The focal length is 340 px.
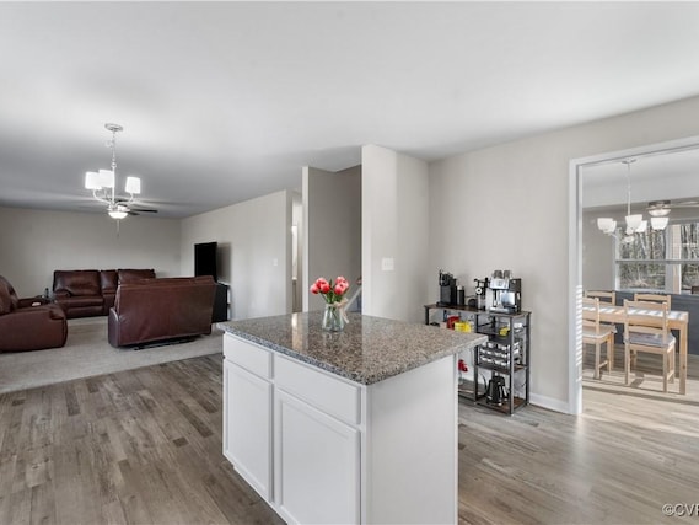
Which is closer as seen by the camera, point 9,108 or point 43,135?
point 9,108

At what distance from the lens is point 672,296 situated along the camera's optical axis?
177 inches

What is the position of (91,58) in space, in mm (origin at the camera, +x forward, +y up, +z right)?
(1895, 1143, -1446)

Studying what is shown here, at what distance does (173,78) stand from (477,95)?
6.54ft

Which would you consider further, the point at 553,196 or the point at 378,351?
the point at 553,196

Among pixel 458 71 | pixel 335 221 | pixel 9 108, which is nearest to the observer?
pixel 458 71

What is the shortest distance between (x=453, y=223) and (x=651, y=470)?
2.43m

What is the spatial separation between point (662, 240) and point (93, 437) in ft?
26.8

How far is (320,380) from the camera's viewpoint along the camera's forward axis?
141cm

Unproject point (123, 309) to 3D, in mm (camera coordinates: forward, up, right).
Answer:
(4496, -620, -3004)

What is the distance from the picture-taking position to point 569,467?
2112 millimetres

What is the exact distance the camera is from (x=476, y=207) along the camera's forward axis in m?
3.52

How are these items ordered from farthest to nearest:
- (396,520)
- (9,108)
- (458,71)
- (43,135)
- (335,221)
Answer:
(335,221)
(43,135)
(9,108)
(458,71)
(396,520)

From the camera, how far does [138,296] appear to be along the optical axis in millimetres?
4509

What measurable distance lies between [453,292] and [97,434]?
126 inches

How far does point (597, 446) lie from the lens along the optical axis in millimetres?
2348

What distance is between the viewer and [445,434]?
5.10 ft

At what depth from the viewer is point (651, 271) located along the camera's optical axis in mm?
5967

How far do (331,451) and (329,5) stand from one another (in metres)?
1.91

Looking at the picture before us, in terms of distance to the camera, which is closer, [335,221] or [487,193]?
[487,193]

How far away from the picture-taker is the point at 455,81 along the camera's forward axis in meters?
2.18

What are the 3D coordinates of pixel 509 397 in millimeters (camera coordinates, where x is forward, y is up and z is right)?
(2900, -1145, 1354)

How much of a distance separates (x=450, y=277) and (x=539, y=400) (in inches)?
52.9
